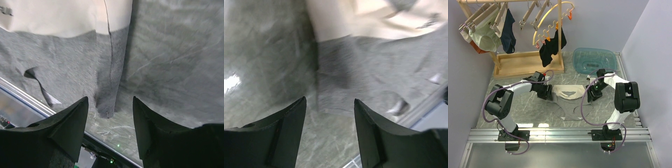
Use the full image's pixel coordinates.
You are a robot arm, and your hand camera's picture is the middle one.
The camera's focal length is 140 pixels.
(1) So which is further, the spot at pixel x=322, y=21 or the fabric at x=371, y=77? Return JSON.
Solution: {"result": "fabric at x=371, y=77"}
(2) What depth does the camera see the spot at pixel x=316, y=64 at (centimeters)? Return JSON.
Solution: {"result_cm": 14.7}
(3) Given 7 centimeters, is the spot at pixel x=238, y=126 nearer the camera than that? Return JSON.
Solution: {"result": false}
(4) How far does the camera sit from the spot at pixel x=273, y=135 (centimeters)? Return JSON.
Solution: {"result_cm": 7.4}
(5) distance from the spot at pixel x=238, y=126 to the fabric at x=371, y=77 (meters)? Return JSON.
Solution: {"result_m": 0.169}
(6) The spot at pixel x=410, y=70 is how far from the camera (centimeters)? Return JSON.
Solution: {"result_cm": 23.7}
